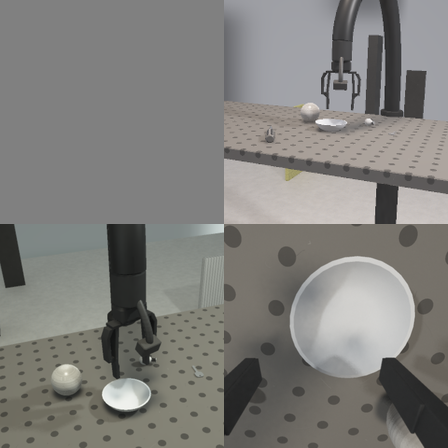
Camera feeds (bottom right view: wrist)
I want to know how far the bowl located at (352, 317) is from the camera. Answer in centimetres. roughly 13 cm
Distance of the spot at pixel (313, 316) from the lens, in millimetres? roughly 125 mm
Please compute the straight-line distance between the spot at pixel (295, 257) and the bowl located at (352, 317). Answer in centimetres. roughly 7 cm
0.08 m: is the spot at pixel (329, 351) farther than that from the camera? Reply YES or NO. YES
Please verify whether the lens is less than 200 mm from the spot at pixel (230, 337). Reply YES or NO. YES
